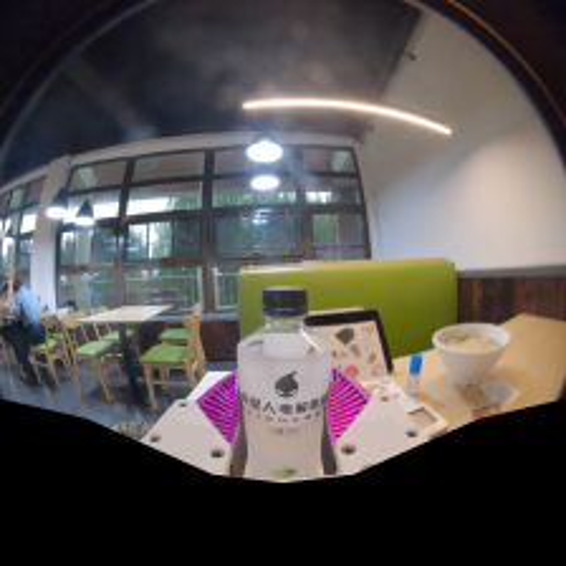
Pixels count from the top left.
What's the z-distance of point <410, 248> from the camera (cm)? About 204.8 cm.
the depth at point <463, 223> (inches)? Approximately 46.3 in.
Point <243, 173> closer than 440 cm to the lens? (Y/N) Y
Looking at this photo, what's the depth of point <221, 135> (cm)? It's about 268.4 cm away.
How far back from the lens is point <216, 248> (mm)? It's about 2901 mm away.
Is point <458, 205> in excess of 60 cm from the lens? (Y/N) Y
